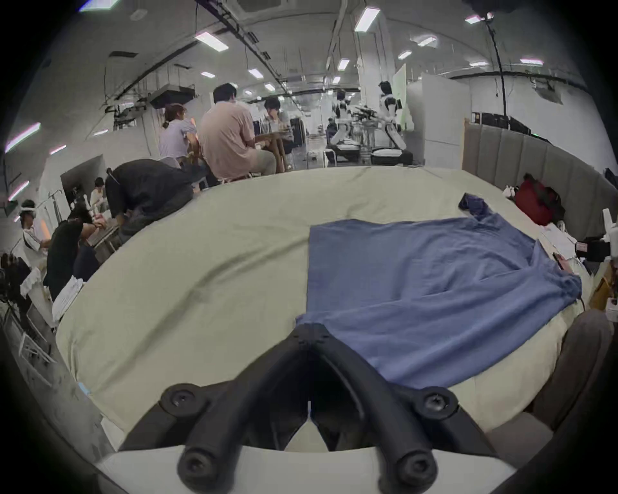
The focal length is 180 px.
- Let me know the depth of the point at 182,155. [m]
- 1.233 metres.
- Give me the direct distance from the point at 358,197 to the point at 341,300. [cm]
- 41.0 centimetres.
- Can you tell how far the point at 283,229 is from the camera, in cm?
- 43.7 centimetres.
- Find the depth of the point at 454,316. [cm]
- 18.9 centimetres.
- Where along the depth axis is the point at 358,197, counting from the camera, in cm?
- 56.5 centimetres.
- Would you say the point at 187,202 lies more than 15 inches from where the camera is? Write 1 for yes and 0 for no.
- 1
